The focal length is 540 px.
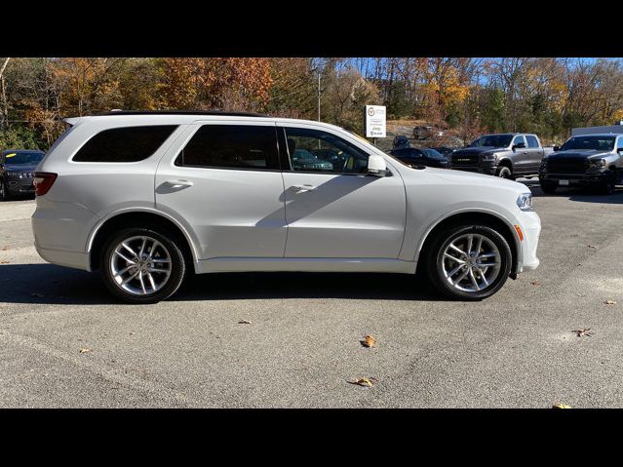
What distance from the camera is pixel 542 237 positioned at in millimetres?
9293

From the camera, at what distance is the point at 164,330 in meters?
4.67

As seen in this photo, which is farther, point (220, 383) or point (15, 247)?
point (15, 247)

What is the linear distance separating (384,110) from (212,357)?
1302 inches

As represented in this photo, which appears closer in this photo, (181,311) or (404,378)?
(404,378)

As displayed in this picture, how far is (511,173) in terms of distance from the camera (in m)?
19.6

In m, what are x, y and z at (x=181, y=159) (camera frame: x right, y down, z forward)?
(-1.28, -0.73, 5.35)

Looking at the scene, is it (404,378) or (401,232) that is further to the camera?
(401,232)

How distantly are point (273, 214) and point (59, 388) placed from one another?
2.49 meters

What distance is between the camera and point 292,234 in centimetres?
533

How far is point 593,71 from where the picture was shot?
64.7 metres

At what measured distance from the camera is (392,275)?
6.72 metres

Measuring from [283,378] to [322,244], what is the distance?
6.26ft

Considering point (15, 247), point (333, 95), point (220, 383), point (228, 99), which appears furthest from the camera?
point (333, 95)

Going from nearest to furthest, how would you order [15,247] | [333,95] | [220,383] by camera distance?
[220,383]
[15,247]
[333,95]

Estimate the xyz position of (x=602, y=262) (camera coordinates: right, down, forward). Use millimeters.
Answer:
(3954, 398, 7379)

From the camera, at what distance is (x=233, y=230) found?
5.30 metres

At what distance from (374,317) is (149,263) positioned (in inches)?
88.8

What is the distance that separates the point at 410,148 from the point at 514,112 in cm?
3481

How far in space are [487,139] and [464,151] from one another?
1788 millimetres

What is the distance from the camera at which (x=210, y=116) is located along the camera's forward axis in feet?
18.0

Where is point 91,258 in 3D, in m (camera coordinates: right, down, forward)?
(-2.17, 0.25, 5.34)

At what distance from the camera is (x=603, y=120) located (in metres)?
65.4
